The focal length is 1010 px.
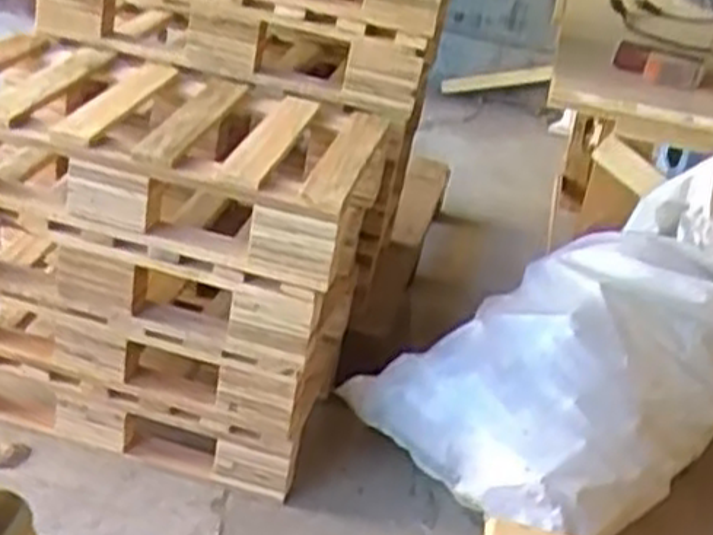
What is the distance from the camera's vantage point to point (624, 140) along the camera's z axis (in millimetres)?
2068

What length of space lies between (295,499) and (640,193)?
99.1 centimetres

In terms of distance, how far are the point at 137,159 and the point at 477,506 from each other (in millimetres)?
743

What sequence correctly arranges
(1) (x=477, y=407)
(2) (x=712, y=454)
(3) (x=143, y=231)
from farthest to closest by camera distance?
(2) (x=712, y=454) > (1) (x=477, y=407) > (3) (x=143, y=231)

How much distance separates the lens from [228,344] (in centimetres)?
148.8

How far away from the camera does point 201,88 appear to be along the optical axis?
1594 millimetres

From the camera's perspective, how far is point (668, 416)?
161.1 centimetres

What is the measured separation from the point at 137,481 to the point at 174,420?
14.0 centimetres

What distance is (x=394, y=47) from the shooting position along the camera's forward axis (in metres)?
1.764

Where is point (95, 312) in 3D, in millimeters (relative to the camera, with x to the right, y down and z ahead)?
(-392, 68, 1504)

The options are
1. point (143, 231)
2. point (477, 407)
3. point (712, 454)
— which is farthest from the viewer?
point (712, 454)

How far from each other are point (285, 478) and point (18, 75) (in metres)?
0.772

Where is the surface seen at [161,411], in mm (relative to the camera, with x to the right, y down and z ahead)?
(-305, 225, 1562)

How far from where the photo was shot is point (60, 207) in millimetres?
1429

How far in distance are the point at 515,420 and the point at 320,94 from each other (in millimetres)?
622

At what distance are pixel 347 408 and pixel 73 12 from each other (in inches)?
31.61

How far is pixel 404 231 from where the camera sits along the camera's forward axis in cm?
264.8

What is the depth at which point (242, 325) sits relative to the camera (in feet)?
4.799

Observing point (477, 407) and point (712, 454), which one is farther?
point (712, 454)

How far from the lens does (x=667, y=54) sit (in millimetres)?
2605

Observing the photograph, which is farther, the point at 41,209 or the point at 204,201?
the point at 204,201

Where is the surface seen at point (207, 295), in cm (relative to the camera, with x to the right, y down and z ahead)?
(-21.8, 4.1, 147.1)
